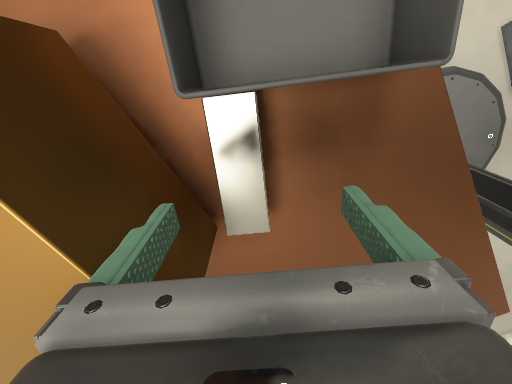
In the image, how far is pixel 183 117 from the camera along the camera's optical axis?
0.893ft

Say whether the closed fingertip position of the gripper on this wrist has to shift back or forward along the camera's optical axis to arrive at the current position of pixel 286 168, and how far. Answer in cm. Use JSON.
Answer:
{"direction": "forward", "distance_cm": 13.4}

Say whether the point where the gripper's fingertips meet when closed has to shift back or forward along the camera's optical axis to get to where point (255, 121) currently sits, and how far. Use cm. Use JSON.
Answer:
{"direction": "forward", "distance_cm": 6.2}

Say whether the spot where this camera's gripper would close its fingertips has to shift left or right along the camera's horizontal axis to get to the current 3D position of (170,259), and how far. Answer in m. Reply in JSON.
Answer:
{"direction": "left", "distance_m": 0.071}

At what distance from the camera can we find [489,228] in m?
0.749

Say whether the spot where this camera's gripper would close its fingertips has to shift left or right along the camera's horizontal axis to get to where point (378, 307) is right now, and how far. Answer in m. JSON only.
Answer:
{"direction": "right", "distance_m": 0.029}

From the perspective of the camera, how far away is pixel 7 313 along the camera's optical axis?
0.476 ft

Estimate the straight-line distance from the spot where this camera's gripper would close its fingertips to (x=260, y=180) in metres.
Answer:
0.089

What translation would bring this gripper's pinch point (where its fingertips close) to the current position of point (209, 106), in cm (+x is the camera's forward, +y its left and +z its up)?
(5.7, 4.4, 8.8)

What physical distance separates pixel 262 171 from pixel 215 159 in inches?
1.90

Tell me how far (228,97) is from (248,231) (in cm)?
14.3

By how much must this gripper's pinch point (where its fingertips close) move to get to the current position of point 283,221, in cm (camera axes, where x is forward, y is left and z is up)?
(16.5, -3.6, -2.9)

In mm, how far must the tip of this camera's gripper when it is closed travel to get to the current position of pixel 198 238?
114

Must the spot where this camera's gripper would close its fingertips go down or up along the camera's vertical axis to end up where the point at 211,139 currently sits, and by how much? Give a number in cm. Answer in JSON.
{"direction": "up", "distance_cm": 6.1}

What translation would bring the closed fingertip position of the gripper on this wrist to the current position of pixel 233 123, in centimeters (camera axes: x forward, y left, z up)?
(6.3, 2.2, 7.4)

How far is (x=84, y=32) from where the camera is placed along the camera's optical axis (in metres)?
0.239

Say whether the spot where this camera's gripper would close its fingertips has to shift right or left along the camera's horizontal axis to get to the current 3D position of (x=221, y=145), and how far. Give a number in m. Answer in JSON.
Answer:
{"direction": "left", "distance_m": 0.035}

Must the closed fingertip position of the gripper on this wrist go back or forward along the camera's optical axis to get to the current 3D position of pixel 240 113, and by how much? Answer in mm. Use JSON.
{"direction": "forward", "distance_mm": 59}

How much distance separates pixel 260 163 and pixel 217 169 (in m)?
0.044

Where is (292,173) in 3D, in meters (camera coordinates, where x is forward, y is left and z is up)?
(0.300, -0.045, 0.023)
